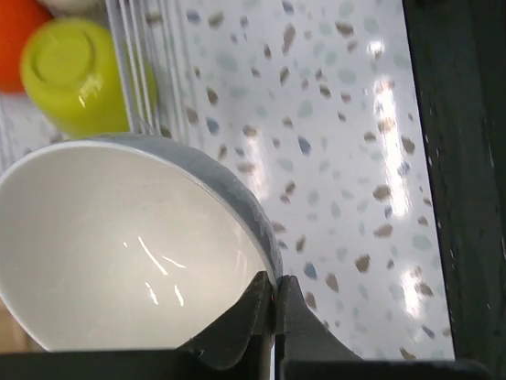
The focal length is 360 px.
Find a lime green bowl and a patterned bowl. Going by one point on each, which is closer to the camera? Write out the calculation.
Lime green bowl: at (69, 75), depth ≈ 30.7 cm
Patterned bowl: at (131, 238), depth ≈ 16.7 cm
Compare the depths: 16.7 < 30.7
Answer: patterned bowl
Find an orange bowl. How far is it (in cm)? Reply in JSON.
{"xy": [26, 16], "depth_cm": 34.3}
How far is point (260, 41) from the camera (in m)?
0.38
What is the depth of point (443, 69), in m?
0.36
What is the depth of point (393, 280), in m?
0.38
